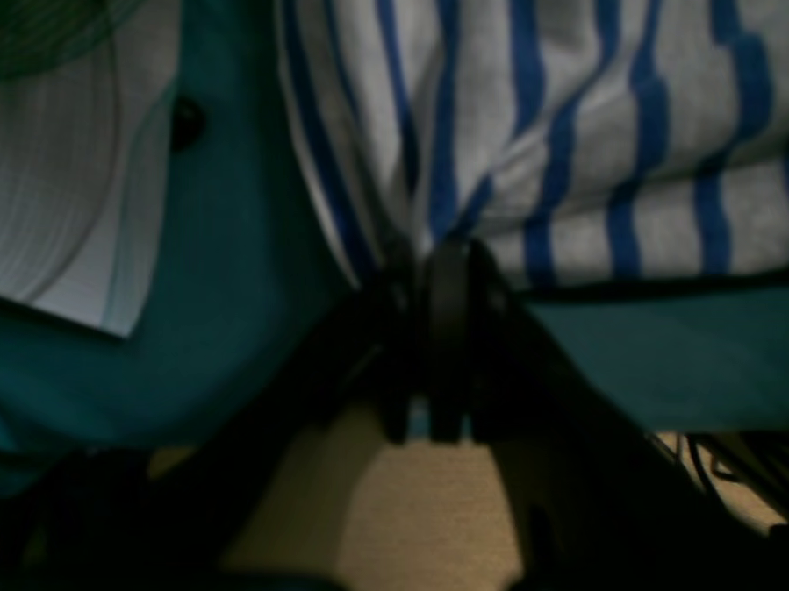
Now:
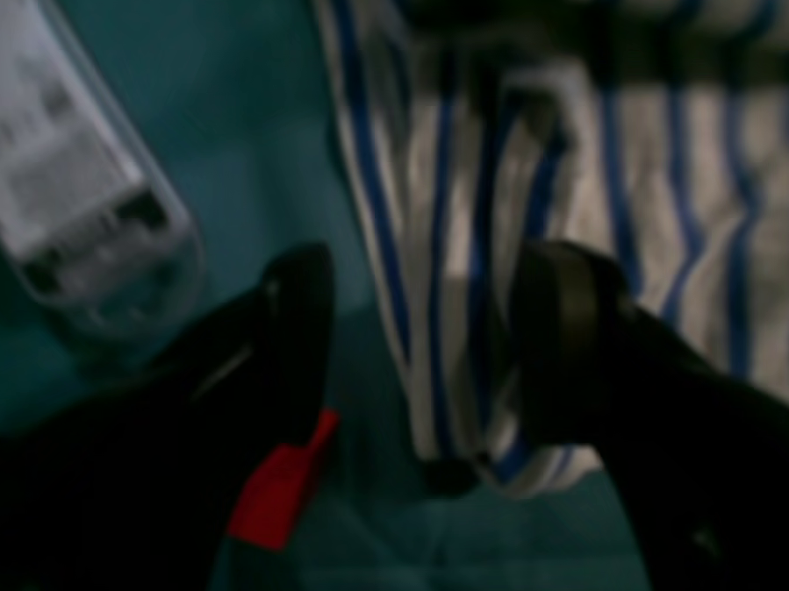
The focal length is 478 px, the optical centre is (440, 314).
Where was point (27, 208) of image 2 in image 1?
out of view
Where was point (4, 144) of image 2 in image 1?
out of view
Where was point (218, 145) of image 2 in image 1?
out of view
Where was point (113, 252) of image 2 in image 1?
out of view
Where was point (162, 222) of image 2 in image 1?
out of view
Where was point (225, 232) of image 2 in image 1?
out of view
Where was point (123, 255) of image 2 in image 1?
out of view
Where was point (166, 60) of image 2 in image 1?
out of view
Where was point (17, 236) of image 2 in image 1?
out of view
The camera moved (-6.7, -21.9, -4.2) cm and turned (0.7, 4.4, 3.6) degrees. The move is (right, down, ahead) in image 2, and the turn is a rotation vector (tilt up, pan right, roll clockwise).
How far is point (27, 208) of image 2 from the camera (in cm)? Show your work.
In image 1: out of view, so can't triangulate
Estimated depth ~ 13.1 cm
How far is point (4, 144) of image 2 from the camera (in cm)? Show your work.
In image 1: out of view, so can't triangulate
Estimated depth ~ 13.0 cm
